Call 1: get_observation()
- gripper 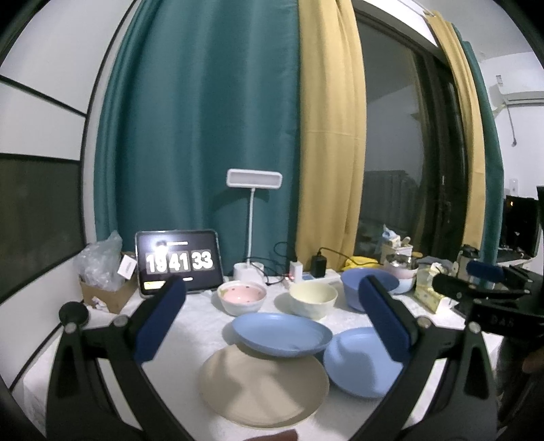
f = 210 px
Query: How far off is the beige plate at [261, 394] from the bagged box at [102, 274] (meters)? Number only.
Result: 0.411
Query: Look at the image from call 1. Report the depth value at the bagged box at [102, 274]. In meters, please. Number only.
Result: 0.347
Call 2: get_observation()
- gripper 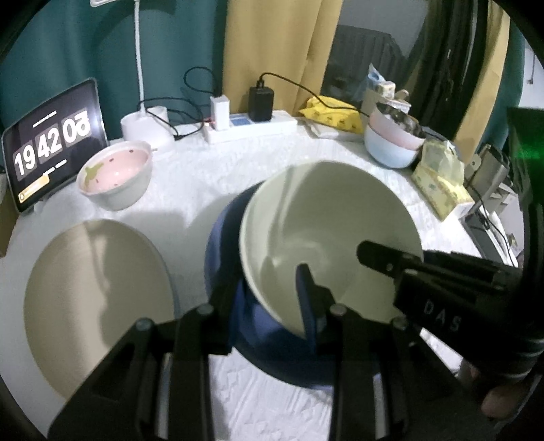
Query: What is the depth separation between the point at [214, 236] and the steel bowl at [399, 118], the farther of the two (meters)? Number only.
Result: 0.203
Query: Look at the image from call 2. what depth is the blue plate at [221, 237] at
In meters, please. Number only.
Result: 0.131
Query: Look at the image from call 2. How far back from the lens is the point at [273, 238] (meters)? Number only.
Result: 0.160
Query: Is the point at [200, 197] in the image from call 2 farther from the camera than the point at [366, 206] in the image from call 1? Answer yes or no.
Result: No.
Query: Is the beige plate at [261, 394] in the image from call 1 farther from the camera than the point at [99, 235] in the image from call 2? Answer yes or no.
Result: Yes.
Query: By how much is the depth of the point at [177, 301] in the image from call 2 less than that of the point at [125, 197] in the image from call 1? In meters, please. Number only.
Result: 0.371
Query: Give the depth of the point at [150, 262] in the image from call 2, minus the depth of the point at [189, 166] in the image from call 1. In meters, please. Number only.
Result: -0.429
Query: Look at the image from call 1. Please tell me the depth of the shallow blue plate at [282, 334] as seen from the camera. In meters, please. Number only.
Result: 0.401
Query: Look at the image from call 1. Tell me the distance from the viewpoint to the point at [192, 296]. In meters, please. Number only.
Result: 0.521
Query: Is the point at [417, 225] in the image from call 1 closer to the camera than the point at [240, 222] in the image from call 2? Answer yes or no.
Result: No.
